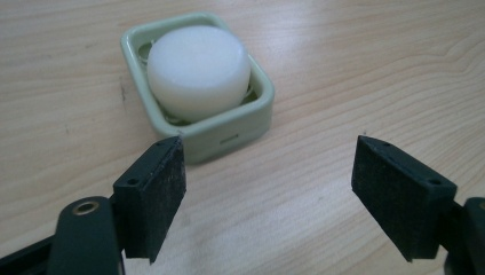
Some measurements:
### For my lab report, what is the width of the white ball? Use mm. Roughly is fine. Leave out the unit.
64

